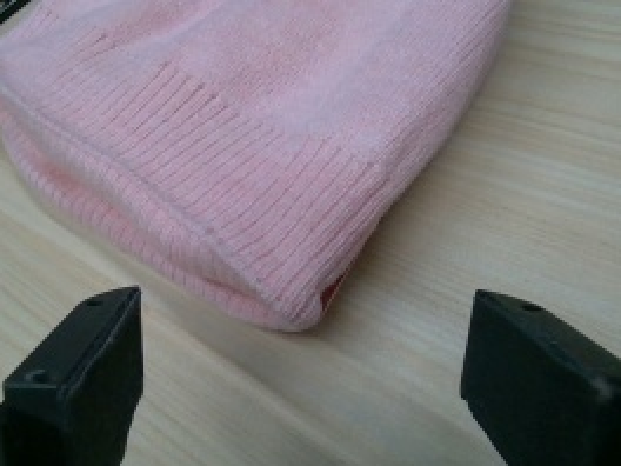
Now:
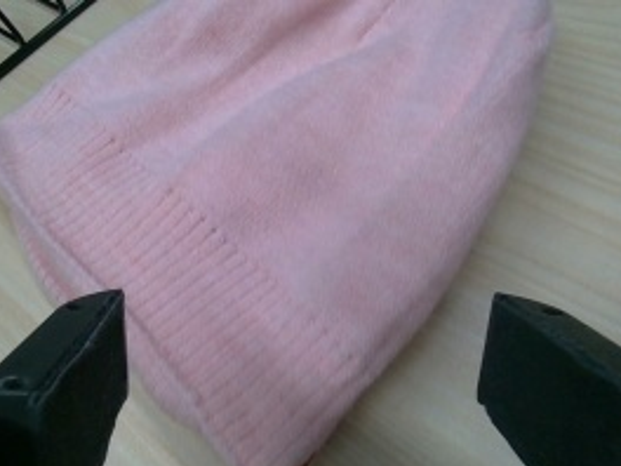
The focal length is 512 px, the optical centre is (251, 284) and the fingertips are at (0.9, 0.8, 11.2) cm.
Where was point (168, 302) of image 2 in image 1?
[171, 160]
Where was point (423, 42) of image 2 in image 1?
out of view
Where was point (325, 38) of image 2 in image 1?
out of view
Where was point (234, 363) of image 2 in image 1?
[245, 199]
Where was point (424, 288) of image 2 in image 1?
[441, 94]
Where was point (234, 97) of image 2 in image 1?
out of view
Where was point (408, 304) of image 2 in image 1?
[426, 110]
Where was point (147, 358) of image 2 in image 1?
[152, 205]
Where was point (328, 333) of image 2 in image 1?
[343, 149]
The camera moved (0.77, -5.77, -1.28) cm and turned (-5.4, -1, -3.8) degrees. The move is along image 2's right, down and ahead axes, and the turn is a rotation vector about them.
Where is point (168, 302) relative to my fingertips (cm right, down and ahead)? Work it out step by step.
Match in image 1: (171, 160)
Lens distortion: small
With the camera's turn undone = (171, 160) rotated by (5.4, 1, 3.8) degrees = (188, 103)
Parallax in y = 103 − 302 = -199 px
Pixels from centre = 103 − 284 = -181 px
Depth = (focal length × move down − pixels from centre × move ahead) ÷ parallax = (512 × (-5.77) − (-181) × (-1.28)) ÷ (-199) = (-2954.24 − 231.68) ÷ (-199) = -3185.92 ÷ (-199) = 16.0 cm
Right of the camera = (x − centre x) × depth ÷ focal length = (168 − 251) × 16.0 ÷ 512 = -2.6 cm
Down from the camera = (y − centre y) × depth ÷ focal length = (302 − 284) × 16.0 ÷ 512 = 0.6 cm
Offset = (right, down, depth) − fingertips = (-2.6, 0.6, 16.0) − (0.9, 0.8, 11.2) = (-3.5, -0.2, 4.8) cm
Between the fingers? no
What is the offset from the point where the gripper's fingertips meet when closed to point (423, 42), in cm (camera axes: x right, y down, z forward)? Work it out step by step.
Match in image 1: out of view, so can't triangulate
Depth by eye ≈ 18.2 cm
Right of the camera = (x − centre x) × depth ÷ focal length = (423 − 251) × 18.2 ÷ 512 = 6.1 cm
Down from the camera = (y − centre y) × depth ÷ focal length = (42 − 284) × 18.2 ÷ 512 = -8.6 cm
Offset = (right, down, depth) − fingertips = (6.1, -8.6, 18.2) − (0.9, 0.8, 11.2) = (5.2, -9.4, 7.0) cm
Between the fingers? no
